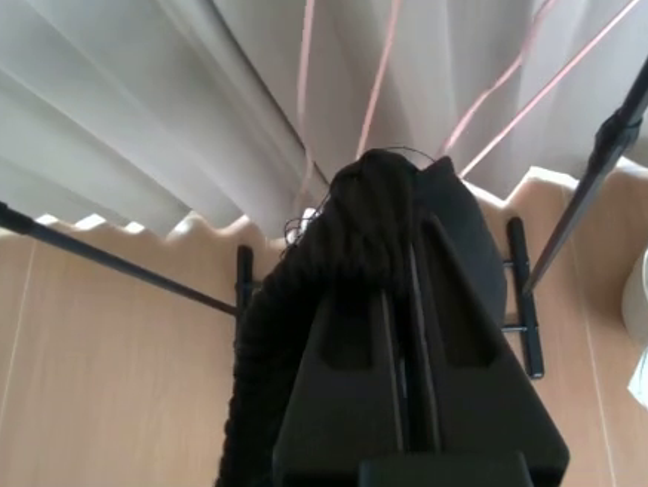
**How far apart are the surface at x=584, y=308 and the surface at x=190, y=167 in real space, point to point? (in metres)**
0.99 m

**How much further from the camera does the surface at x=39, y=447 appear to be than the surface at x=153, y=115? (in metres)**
0.59 m

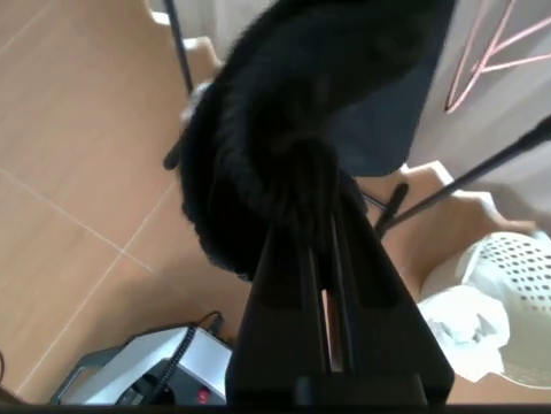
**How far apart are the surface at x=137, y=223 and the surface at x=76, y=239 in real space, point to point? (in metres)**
0.20 m

